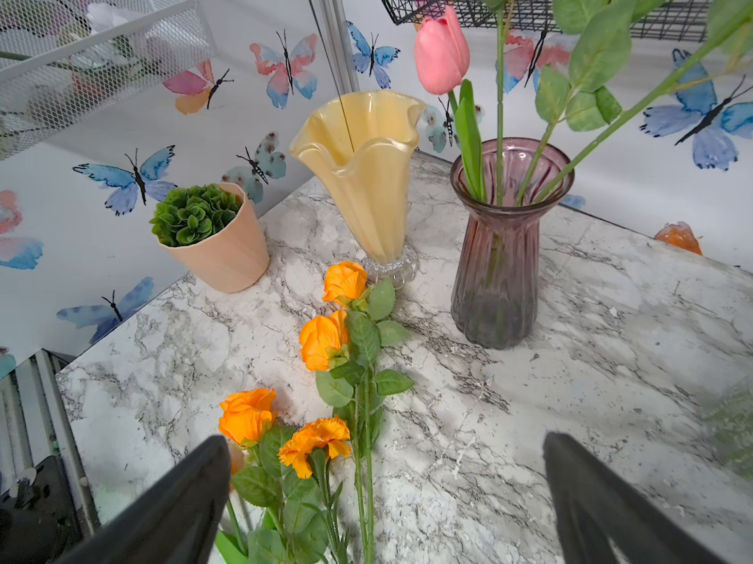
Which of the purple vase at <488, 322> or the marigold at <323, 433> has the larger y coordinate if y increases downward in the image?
the marigold
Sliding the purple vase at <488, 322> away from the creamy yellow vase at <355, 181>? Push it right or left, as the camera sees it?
right
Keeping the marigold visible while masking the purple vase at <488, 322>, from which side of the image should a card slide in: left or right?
right
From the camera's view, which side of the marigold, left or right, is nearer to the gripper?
right
